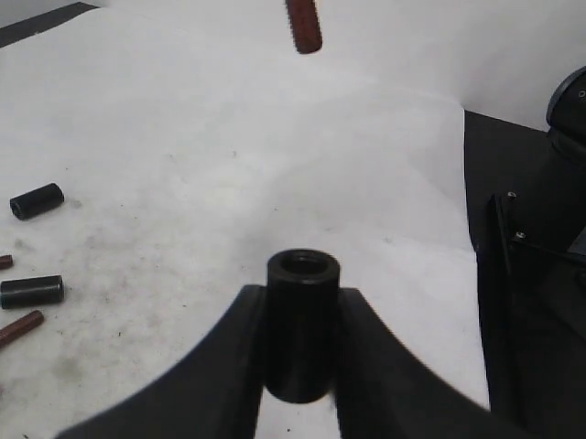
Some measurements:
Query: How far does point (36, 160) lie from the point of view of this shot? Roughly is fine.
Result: 41 cm.
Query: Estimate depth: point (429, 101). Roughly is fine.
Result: 68 cm.
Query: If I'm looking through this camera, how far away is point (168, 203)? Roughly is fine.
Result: 40 cm.
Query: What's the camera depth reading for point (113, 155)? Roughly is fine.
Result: 44 cm.
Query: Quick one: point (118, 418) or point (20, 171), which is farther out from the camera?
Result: Point (20, 171).
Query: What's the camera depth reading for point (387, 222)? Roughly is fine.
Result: 43 cm.
